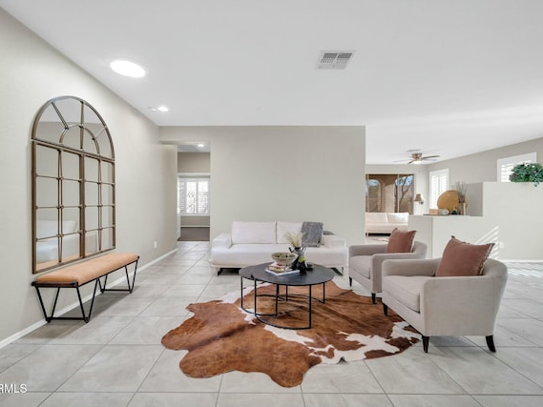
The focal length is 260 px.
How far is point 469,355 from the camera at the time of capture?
219 cm

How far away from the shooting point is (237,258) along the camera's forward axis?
14.3 feet

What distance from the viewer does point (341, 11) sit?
2.21 metres

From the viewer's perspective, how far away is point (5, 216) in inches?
85.7

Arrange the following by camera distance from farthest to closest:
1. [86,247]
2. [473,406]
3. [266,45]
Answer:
1. [86,247]
2. [266,45]
3. [473,406]

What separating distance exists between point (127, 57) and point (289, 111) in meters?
2.62

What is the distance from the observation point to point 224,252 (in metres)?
4.36

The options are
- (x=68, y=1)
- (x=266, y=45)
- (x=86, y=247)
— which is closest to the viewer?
(x=68, y=1)

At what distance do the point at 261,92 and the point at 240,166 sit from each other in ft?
6.17

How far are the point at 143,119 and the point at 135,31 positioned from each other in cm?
255

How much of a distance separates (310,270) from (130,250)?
2.97 meters

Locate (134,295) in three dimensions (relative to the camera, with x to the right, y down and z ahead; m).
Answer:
(-1.81, 1.21, 3.41)

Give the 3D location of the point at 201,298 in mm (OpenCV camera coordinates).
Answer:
(-889, 1210, 3313)

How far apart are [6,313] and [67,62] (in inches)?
102

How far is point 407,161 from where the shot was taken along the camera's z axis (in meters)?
9.96

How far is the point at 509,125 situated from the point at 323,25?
5245mm

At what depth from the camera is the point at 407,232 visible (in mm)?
3461

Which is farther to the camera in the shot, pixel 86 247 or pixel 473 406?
pixel 86 247

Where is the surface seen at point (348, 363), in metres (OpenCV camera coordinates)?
(0.58, 1.22, 2.02)

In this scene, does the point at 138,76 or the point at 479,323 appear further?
the point at 138,76

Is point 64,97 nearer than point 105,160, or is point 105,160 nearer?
point 64,97

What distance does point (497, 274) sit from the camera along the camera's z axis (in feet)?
7.23

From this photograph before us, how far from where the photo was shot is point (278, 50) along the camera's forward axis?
2.79 metres
